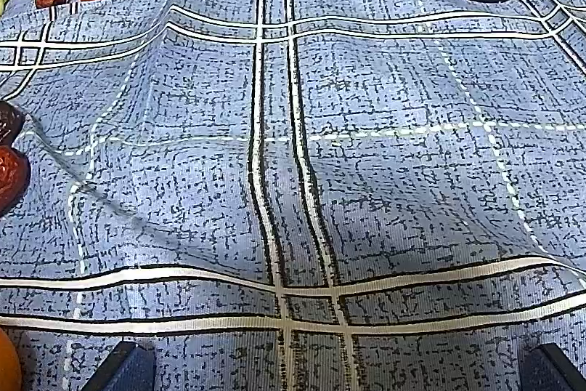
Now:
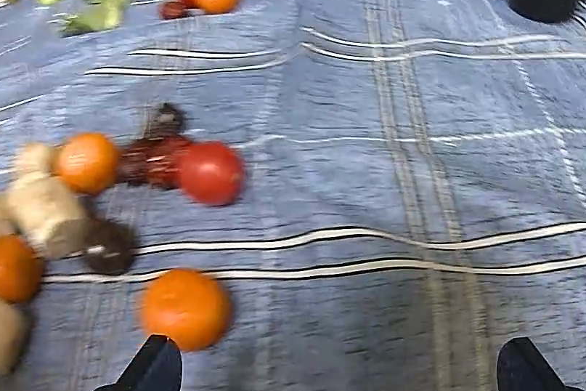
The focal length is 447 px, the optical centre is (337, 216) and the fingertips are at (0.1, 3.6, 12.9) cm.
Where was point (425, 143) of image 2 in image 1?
[300, 143]
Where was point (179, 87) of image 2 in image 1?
[31, 84]
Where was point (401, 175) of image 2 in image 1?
[259, 188]
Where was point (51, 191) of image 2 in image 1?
out of view
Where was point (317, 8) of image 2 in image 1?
out of view
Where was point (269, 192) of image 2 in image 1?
[88, 213]
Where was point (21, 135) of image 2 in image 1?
out of view
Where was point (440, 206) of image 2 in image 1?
[308, 233]
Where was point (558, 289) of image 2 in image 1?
[484, 355]
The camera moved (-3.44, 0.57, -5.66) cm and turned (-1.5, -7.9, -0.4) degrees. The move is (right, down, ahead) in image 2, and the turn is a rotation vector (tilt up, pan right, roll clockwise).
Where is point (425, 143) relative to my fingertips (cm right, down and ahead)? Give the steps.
In image 1: (300, 143)
Lens distortion: small
With the camera's turn undone = (300, 143) rotated by (1.5, 7.9, 0.4) degrees = (362, 131)
Disparity in x = 362 − 425 = -63 px
Pixels from centre = 362 − 337 = 25 px
Depth = (focal length × move right − pixels from centre × move ahead) ÷ disparity = (447 × (-3.44) − 25 × (-5.66)) ÷ (-63) = (-1537.68 − (-141.5)) ÷ (-63) = -1396.18 ÷ (-63) = 22.2 cm
Right of the camera = (x − centre x) × depth ÷ focal length = (425 − 337) × 22.2 ÷ 447 = 4.4 cm
Down from the camera = (y − centre y) × depth ÷ focal length = (143 − 216) × 22.2 ÷ 447 = -3.6 cm
Offset = (right, down, depth) − fingertips = (4.4, -3.6, 22.2) − (0.1, 3.6, 12.9) = (4.3, -7.2, 9.3) cm
If I closed now, would that point be between the fingertips? no
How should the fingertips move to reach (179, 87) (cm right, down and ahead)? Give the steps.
In image 1: (31, 84)
Lens distortion: too large to triangulate
Estimated depth ≈ 26.1 cm
Right of the camera ≈ -10.0 cm
Down from the camera ≈ -8.2 cm
Offset = (right, down, depth) − fingertips = (-10.0, -8.2, 26.1) − (0.1, 3.6, 12.9) = (-10.1, -11.8, 13.2) cm
If I closed now, would that point be between the fingertips? no
